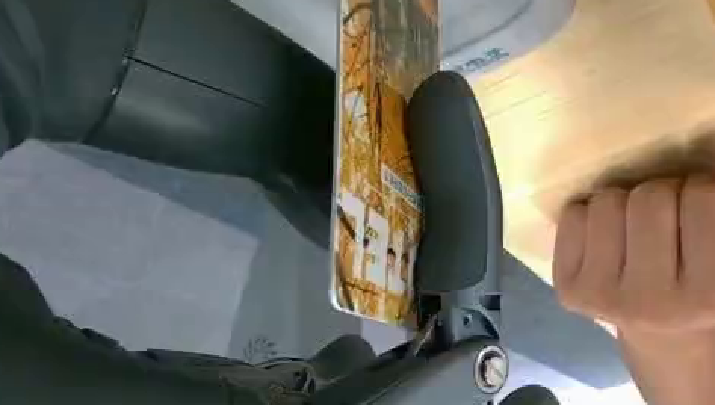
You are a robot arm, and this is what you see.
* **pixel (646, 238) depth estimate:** 28.4 cm
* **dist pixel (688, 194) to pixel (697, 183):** 0.8 cm
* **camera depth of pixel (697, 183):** 28.0 cm
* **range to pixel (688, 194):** 27.7 cm
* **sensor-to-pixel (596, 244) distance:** 29.8 cm
